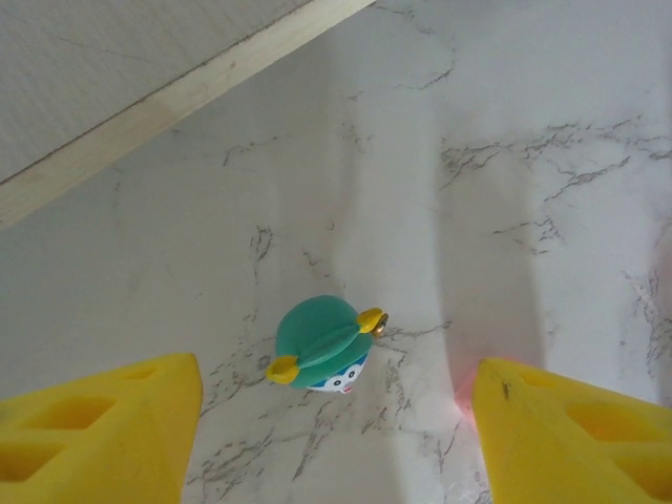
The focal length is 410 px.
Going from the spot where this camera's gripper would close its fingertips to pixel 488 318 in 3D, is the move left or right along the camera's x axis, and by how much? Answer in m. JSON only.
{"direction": "right", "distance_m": 0.060}

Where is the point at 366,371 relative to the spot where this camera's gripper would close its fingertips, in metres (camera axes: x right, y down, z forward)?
(0.011, 0.015, 0.057)

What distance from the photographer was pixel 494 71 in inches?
7.17

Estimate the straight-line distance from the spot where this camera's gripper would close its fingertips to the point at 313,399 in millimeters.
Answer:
60

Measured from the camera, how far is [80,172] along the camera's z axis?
0.328 feet

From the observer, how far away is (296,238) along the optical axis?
6.28 inches

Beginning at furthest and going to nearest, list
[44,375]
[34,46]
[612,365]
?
[612,365] > [44,375] > [34,46]

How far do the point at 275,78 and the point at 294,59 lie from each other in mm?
12

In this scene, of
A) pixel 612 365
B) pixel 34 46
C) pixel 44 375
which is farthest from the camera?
pixel 612 365

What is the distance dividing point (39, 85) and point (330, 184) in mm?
98

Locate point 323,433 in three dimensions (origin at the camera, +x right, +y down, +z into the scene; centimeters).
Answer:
(-0.4, 6.6, 14.7)

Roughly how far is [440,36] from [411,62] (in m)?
0.020

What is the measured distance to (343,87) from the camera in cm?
17.3

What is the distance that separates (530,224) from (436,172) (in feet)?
0.147

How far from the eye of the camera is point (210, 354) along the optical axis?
0.148 meters

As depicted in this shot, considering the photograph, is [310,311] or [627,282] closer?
[310,311]

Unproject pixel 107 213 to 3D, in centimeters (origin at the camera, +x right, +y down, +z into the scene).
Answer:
(-8.6, -1.4, 15.4)

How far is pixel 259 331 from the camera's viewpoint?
15.2 cm

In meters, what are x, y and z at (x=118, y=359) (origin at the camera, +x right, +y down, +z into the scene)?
(-0.077, 0.039, 0.145)

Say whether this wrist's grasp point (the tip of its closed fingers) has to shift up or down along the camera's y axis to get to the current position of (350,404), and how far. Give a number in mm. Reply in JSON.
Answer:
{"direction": "down", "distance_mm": 27}

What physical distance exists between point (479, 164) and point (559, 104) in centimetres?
5.0

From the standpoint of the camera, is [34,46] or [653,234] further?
[653,234]

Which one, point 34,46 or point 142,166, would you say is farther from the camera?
point 142,166

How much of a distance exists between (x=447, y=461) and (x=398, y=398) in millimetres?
29

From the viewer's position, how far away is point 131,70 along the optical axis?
0.097m

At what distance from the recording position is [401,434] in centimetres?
15.0

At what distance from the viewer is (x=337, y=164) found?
167 mm
